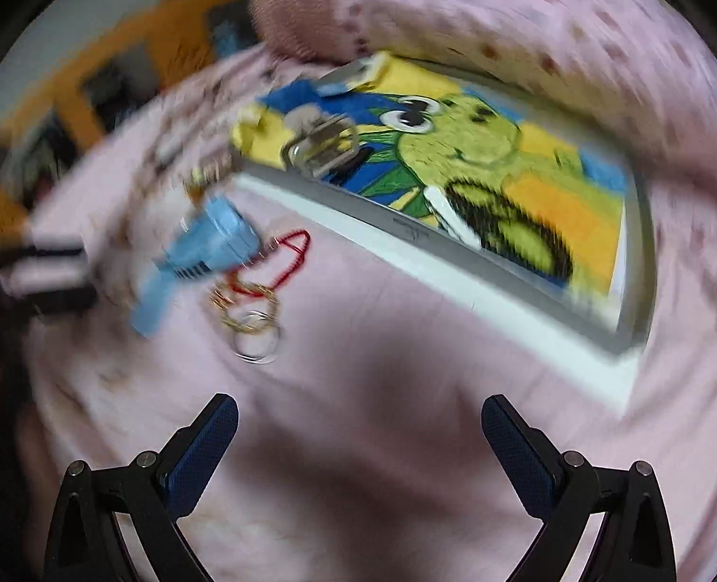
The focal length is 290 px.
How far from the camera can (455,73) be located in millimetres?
259

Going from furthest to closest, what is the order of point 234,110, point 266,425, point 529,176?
point 234,110, point 529,176, point 266,425

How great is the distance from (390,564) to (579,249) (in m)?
0.237

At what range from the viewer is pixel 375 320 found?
163mm

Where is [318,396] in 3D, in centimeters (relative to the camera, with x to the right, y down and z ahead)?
(-2.1, 5.4, 14.3)

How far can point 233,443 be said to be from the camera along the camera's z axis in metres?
0.131

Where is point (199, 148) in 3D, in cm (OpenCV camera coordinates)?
(-17.6, -16.3, 26.5)

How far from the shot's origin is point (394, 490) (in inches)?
4.58

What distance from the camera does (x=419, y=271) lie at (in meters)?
0.177

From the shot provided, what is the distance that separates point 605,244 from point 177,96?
0.562 meters

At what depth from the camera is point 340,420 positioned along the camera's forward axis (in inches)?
5.35

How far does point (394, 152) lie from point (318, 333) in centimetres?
16.6

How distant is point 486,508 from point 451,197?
0.192 meters

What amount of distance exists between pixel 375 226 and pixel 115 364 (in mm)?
211

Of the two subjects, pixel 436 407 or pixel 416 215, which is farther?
pixel 416 215

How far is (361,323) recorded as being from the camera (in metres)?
0.163

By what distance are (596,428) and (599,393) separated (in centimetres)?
2.3

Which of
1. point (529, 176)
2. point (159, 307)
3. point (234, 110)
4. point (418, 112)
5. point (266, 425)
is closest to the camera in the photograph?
point (266, 425)

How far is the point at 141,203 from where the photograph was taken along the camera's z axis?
0.229 m

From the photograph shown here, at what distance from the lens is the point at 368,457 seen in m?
0.126

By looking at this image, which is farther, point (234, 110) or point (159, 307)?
point (234, 110)

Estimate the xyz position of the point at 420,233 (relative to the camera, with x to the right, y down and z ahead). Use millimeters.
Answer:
(35, -33, 165)

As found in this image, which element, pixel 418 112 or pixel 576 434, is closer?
pixel 576 434
